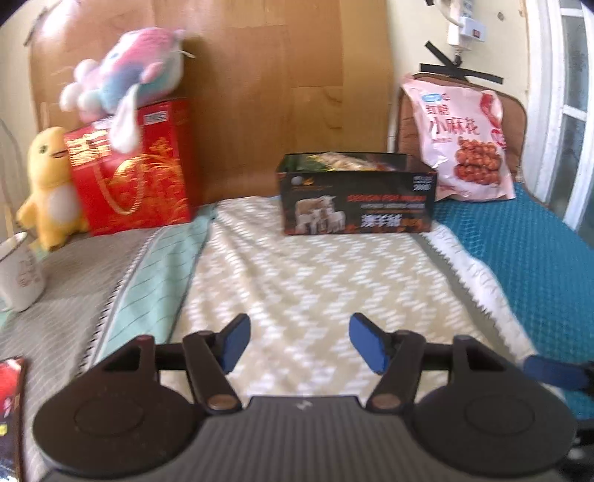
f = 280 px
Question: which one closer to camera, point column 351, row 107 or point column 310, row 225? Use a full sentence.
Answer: Of point column 351, row 107 and point column 310, row 225, nearest the camera position is point column 310, row 225.

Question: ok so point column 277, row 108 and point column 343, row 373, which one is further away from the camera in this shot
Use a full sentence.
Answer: Of the two, point column 277, row 108 and point column 343, row 373, the farther is point column 277, row 108.

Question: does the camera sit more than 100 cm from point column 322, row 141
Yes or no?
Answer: no

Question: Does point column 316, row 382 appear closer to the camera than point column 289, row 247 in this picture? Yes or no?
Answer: yes

